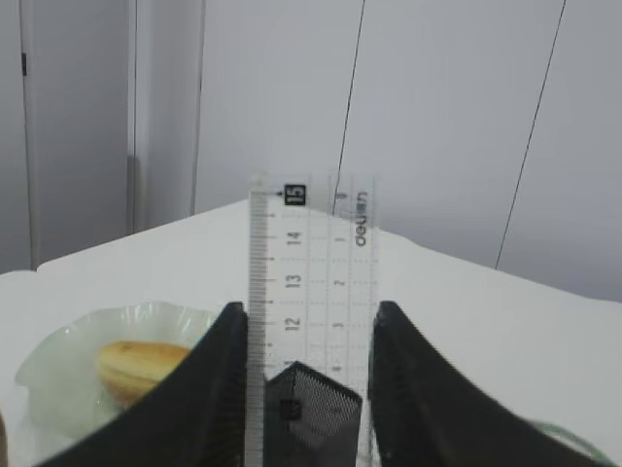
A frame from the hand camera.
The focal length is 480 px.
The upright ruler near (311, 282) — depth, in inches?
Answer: The camera is 4.2 inches from the upright ruler near (311, 282).
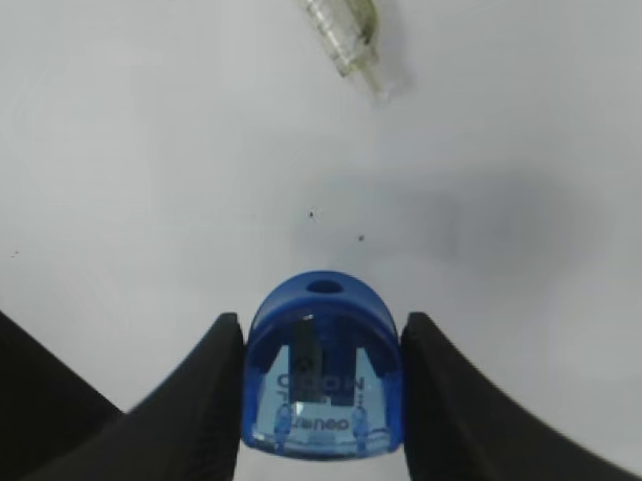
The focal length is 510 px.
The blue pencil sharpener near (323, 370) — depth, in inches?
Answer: The camera is 4.4 inches from the blue pencil sharpener near (323, 370).
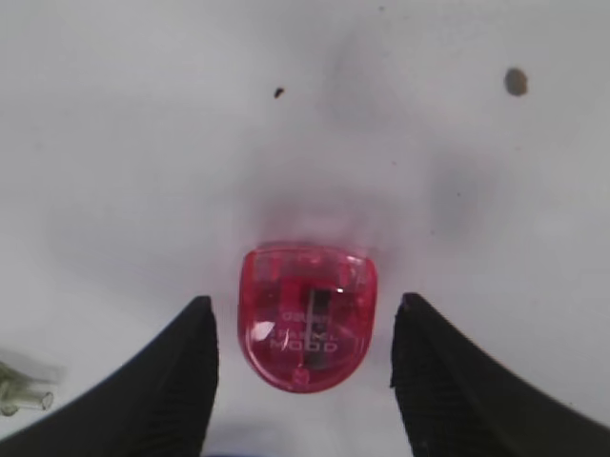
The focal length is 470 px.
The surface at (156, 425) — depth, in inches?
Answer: The camera is 2.9 inches from the surface at (156, 425).
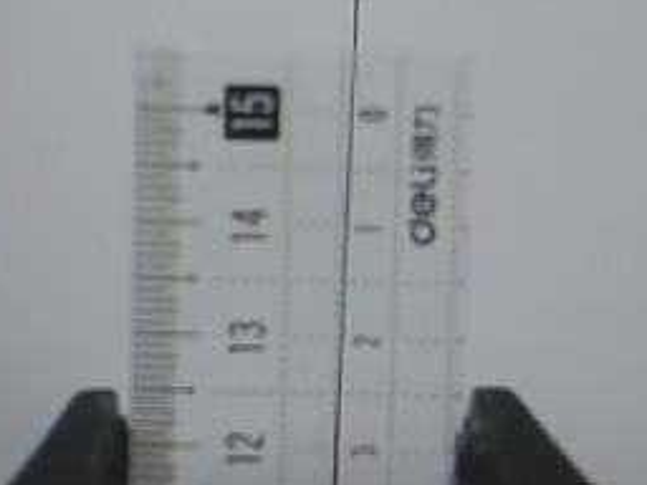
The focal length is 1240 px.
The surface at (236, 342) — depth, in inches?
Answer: The camera is 4.1 inches from the surface at (236, 342).
